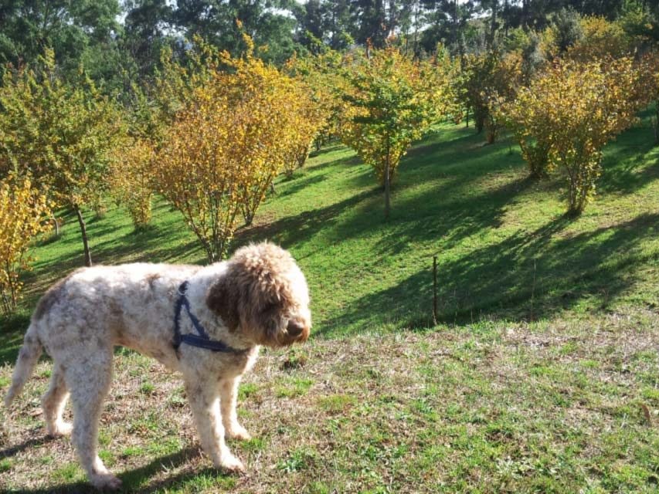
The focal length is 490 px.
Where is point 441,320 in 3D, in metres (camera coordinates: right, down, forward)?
(1.91, 1.26, 8.45)

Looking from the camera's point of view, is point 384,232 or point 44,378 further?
point 384,232

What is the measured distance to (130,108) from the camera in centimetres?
3251

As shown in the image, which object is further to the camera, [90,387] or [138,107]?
[138,107]

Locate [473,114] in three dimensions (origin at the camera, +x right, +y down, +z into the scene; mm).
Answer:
(7773, -7176, 26896)

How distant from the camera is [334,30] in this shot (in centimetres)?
6933

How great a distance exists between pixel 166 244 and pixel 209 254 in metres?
5.16

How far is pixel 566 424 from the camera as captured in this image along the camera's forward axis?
3.78m

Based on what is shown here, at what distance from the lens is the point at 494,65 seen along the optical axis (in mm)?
21132

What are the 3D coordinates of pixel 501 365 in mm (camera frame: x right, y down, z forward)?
(1718, 1183, 4962)

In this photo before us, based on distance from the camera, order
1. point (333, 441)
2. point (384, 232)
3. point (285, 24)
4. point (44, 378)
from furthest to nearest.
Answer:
point (285, 24)
point (384, 232)
point (44, 378)
point (333, 441)

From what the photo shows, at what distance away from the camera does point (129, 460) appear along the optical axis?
3.62 m

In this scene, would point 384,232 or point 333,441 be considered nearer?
point 333,441

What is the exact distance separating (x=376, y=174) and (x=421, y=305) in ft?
29.6

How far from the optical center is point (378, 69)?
15.4m

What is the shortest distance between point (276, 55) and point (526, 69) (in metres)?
31.1

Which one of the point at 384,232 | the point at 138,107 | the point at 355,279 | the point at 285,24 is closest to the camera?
the point at 355,279

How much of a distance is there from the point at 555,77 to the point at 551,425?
42.5ft

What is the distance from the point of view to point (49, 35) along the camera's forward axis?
39.5 meters

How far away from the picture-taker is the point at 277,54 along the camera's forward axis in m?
49.0

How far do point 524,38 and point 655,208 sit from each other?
918 inches

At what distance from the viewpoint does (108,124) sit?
17.9 m

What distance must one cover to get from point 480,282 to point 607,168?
8.56 meters
